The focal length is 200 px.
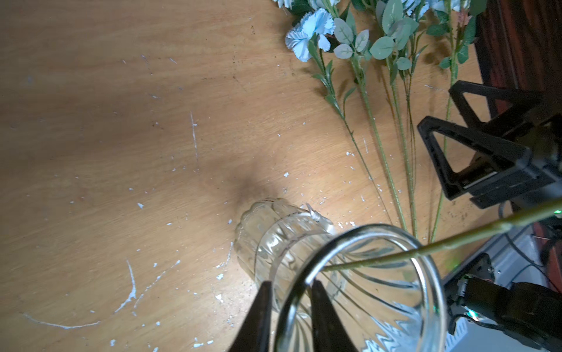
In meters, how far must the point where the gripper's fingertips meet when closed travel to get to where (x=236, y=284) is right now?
0.21

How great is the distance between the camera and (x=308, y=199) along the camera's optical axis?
0.32 m

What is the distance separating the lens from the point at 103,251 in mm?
225

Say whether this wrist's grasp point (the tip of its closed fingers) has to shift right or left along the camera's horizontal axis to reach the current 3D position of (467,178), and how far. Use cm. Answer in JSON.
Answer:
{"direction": "right", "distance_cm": 16.8}

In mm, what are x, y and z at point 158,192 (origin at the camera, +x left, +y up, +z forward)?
(162, -16, 245)

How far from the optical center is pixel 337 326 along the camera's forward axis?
0.07 metres

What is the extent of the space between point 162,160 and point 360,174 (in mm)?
308

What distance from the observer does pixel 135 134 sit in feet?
0.78

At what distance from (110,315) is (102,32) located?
306 millimetres

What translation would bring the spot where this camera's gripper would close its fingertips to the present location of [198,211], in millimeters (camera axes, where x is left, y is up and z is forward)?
(119, 9, 165)

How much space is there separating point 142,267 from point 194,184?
10.9 cm

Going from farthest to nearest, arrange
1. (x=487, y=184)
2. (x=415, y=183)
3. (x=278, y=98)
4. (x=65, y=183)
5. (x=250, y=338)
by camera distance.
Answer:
(x=415, y=183) > (x=278, y=98) > (x=65, y=183) > (x=487, y=184) > (x=250, y=338)

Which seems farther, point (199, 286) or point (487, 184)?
point (199, 286)

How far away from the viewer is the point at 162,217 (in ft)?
0.81

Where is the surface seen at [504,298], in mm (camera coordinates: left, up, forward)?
(-383, -199, 346)

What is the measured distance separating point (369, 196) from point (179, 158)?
31.4 centimetres

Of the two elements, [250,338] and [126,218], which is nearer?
[250,338]

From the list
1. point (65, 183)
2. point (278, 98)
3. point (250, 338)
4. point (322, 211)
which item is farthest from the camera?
point (322, 211)

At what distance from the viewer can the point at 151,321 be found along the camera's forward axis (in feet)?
0.79

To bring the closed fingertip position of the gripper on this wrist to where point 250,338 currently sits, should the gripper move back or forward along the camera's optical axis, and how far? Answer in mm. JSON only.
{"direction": "back", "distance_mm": 34}

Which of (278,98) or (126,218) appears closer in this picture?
(126,218)

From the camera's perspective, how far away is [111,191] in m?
0.23

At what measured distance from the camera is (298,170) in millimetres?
313

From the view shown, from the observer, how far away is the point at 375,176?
0.37 m

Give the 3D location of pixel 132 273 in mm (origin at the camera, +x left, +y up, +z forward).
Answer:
(186, -106, 234)

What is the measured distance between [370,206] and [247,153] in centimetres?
23.7

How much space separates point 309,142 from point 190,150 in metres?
0.18
